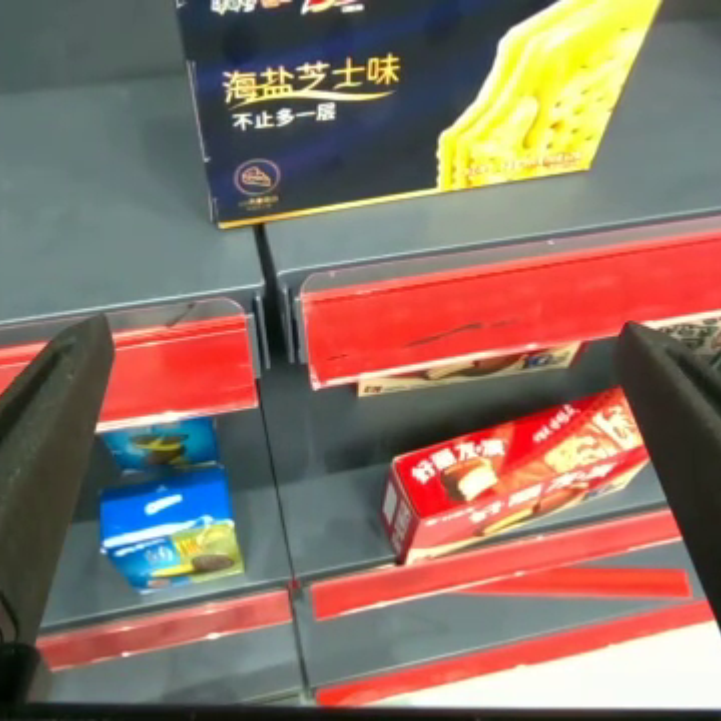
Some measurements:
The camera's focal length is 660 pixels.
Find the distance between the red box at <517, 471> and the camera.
52.4 cm, roughly.
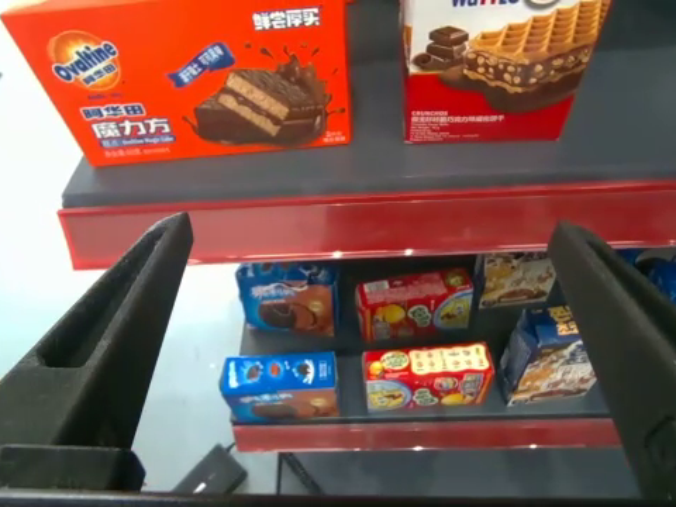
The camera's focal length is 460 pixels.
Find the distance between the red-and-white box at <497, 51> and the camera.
23.6 cm, roughly.
